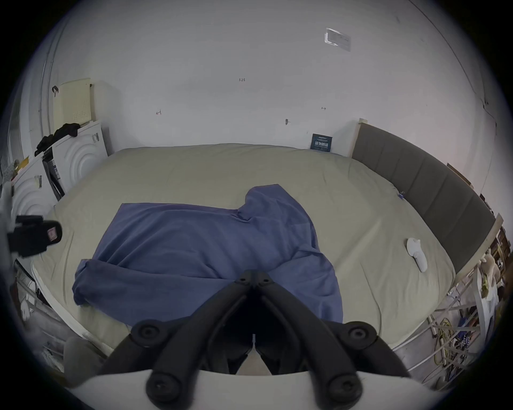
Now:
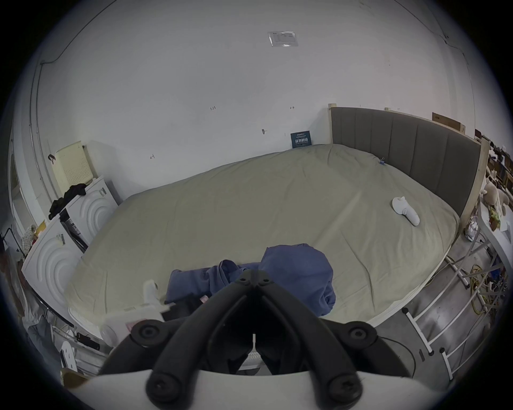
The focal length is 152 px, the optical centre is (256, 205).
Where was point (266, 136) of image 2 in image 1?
[288, 128]
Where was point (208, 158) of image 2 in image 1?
[219, 132]
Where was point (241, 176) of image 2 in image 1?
[253, 161]
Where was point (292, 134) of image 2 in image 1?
[314, 135]
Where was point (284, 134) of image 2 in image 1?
[306, 132]
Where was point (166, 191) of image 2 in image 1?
[163, 154]
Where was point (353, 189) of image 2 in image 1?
[373, 215]
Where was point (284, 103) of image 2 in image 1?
[318, 101]
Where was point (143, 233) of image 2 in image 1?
[123, 196]
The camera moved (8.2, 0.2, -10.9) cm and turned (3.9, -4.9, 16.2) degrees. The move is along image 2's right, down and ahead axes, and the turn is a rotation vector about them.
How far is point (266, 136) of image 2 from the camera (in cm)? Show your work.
In image 1: (288, 128)
Lens distortion: too large to triangulate
Depth by eye ≈ 115.1 cm
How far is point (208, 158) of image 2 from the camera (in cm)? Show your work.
In image 1: (219, 132)
Lens distortion: too large to triangulate
Depth by eye ≈ 118.3 cm
